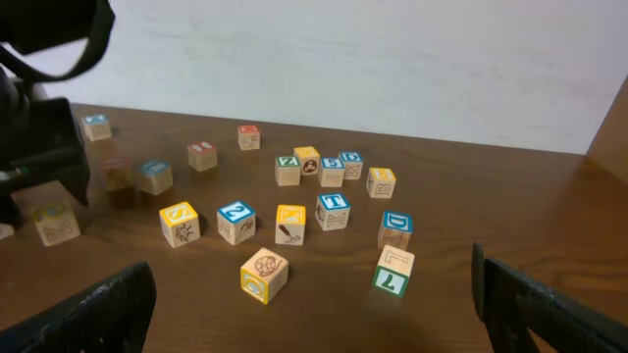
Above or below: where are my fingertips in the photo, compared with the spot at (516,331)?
In the photo, the fingertips are above the spot at (516,331).
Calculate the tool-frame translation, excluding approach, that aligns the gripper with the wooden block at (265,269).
It's 4.0 cm left and 11.4 cm down in the gripper's frame.
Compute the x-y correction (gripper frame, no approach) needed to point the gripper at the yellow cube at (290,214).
The in-plane displacement from the gripper axis to the yellow cube at (290,214) amounts to 2.3 cm left and 10.6 cm down.
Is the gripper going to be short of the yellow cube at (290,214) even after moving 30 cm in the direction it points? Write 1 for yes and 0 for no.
0
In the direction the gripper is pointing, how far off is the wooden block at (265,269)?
About 14.1 cm, forward only.
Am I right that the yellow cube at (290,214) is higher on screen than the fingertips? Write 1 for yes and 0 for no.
1.
